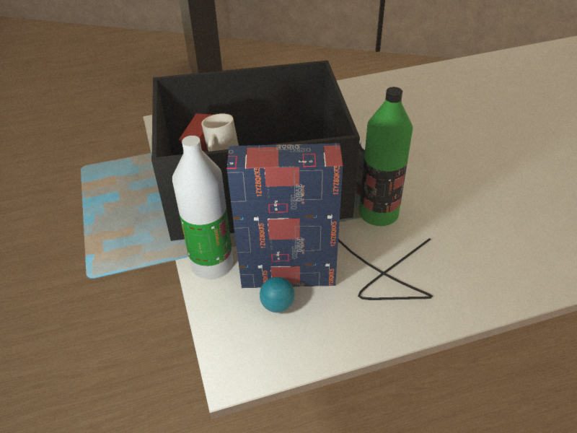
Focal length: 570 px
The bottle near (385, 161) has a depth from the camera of one hundred twelve centimetres.
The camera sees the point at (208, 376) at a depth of ninety-nine centimetres.
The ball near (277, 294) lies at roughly one hundred four centimetres from the camera.
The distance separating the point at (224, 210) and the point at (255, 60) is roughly two hundred fifty-two centimetres.
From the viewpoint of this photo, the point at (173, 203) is one hundred fifteen centimetres away.
